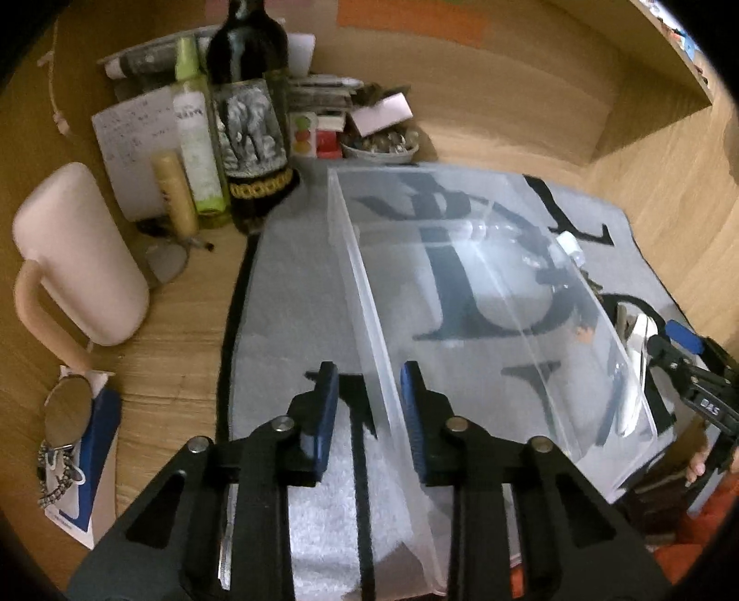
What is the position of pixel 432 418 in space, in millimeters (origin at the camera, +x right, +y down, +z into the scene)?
(19, 37, 81)

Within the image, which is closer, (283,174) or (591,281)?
(283,174)

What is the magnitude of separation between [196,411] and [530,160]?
60.8 centimetres

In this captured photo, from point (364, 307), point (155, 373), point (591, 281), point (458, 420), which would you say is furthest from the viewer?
point (591, 281)

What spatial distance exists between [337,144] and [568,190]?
1.344ft

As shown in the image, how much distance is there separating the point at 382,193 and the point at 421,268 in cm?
7.4

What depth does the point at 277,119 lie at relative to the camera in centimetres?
19.1

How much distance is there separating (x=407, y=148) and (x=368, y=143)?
0.051 m

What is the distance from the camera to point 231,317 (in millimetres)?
211

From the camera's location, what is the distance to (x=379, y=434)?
16.1 cm

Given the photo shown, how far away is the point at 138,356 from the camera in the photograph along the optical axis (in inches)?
7.06

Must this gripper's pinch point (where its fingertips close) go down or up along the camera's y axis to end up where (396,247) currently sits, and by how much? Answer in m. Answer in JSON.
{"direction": "up", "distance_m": 0.083}

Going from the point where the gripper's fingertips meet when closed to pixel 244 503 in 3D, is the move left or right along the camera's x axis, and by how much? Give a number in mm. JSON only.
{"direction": "left", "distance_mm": 28}

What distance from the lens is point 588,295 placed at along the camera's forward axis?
155mm

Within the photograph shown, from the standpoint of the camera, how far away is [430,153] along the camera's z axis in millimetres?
413

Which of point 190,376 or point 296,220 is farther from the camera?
point 296,220

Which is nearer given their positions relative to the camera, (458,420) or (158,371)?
(458,420)

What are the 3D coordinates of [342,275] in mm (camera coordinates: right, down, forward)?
(-22, -19, 226)

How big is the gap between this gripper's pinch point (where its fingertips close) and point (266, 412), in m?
0.083

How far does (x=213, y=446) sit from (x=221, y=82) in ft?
0.763

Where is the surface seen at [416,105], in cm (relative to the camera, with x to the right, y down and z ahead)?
(6.9, -28.8, 34.6)

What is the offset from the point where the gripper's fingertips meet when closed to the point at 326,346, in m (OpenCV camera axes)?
(-0.030, -0.002, 0.065)

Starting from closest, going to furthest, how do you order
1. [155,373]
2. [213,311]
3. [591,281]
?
[155,373] < [213,311] < [591,281]

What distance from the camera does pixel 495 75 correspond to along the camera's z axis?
30.2cm

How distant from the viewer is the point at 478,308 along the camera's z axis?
0.752 ft

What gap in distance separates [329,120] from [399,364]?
0.848 feet

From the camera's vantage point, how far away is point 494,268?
260 mm
